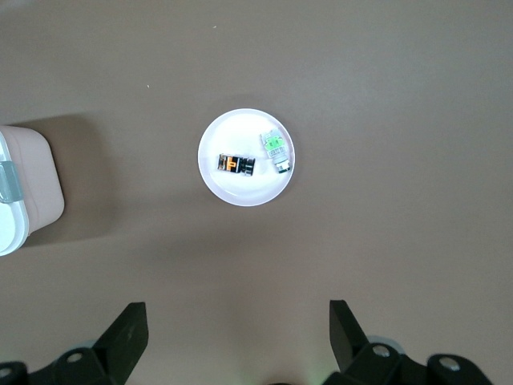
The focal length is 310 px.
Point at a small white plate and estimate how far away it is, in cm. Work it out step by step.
Pixel: (234, 134)
Edges: (198, 157), (294, 157)
Span in pixels = 294 − 198 = 96 px
Real span ≈ 18.4 cm
Depth = focal length × real span ÷ span in pixels = 310 × 18.4 ÷ 96 = 59.4 cm
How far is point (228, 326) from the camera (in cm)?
67.5
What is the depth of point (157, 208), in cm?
63.8
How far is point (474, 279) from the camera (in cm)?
61.6
